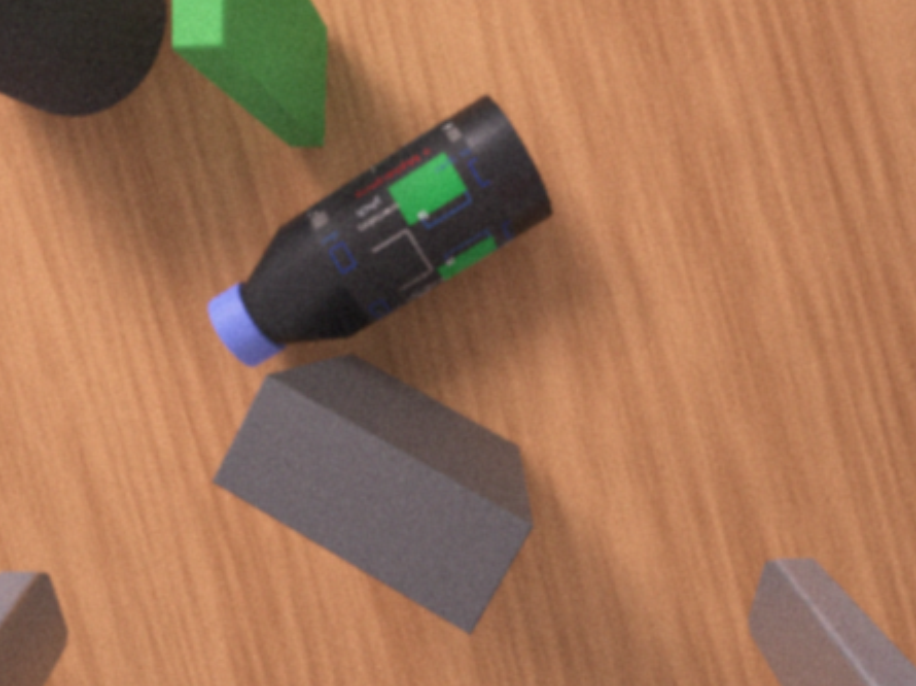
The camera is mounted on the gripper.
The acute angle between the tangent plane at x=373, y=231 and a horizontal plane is 1 deg.
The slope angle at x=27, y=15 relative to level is 89 deg.
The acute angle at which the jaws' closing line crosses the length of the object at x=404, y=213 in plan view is 30 deg.
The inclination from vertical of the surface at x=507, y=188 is 62 deg.
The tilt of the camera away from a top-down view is 4 deg.
